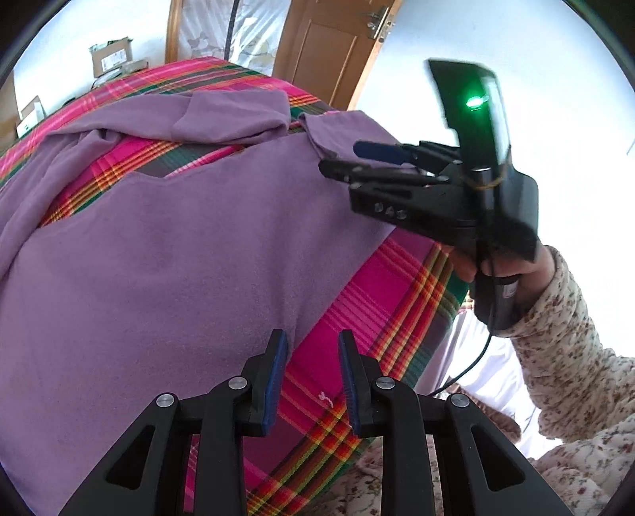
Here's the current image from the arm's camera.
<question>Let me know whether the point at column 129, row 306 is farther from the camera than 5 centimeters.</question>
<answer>yep</answer>
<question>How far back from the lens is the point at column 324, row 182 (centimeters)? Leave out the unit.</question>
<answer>20.3</answer>
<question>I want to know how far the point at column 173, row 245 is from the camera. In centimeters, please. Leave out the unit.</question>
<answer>14.0</answer>
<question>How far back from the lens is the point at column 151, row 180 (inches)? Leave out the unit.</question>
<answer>6.0</answer>
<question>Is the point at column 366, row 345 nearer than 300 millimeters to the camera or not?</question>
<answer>yep</answer>
